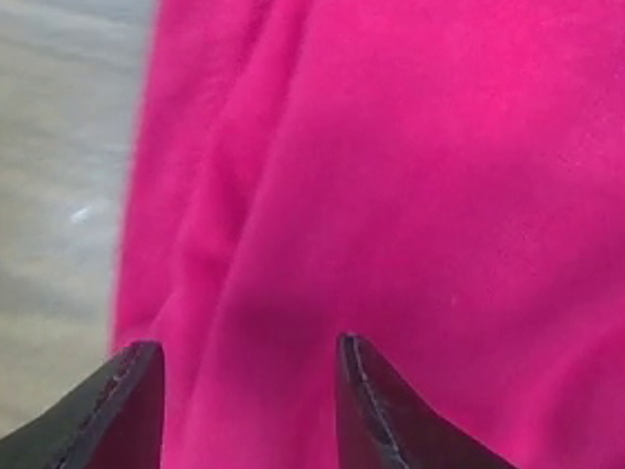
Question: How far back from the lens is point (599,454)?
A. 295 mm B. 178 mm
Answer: B

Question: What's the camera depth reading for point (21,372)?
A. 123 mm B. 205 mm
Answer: B

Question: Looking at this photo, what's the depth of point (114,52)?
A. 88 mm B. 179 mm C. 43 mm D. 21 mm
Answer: B

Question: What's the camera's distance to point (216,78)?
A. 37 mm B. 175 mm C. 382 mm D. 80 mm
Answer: B

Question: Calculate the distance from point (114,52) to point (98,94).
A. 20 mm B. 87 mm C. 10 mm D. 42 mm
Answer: C

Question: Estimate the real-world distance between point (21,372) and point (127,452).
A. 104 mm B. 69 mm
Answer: A

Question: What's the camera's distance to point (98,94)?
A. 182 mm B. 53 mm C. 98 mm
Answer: A

